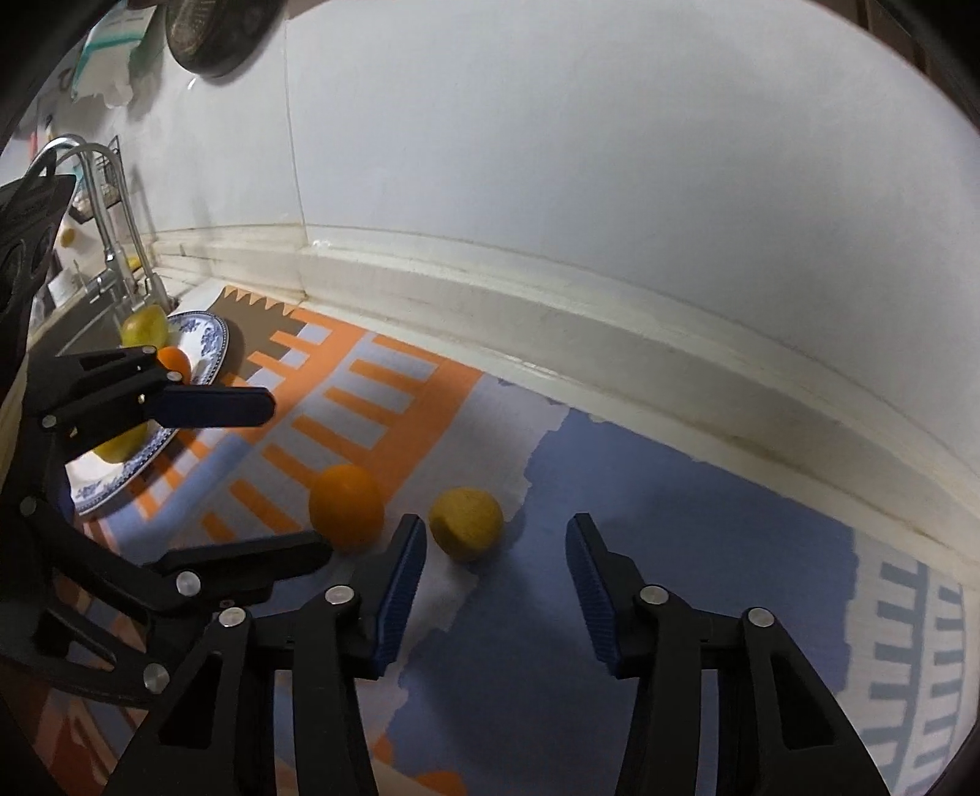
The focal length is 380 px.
To reach the plate seen at (199, 335), which vertical direction in the picture must the yellow-green fruit seen at (464, 518) travel?
Up
If the gripper picked up the plate seen at (199, 335), would it bring it closer to the camera or farther from the camera to place it at the yellow-green fruit seen at (464, 518)?
Closer
I'm trying to figure out the layout here. Is the plate seen at (199, 335) on the left or the right of the yellow-green fruit seen at (464, 518) in the photo?
Left
Would you say the yellow-green fruit seen at (464, 518) is narrower than 0.04 m?
Yes
